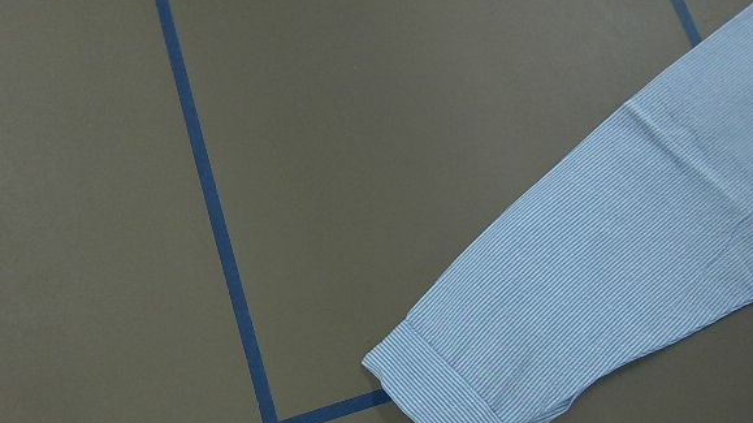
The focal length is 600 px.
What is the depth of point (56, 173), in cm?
44.1
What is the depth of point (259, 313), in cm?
42.5
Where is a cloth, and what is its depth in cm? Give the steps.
Pixel: (689, 210)
Endpoints: (580, 144), (714, 320)
Span in the image = sqrt((714 - 580)^2 + (320 - 144)^2) = 221 px
True span: about 16.2 cm
Depth = focal length * true span / span in the image = 600 * 16.2 / 221 = 44.0 cm
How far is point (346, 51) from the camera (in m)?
0.471
